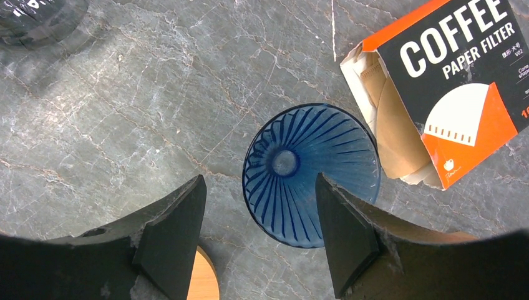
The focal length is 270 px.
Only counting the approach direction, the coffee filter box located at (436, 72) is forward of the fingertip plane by 10.0cm.
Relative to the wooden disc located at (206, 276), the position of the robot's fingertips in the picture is higher.
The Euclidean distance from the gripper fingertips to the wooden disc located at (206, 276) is 12.0cm.
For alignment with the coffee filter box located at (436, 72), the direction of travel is right.
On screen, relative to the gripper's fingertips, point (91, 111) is higher.
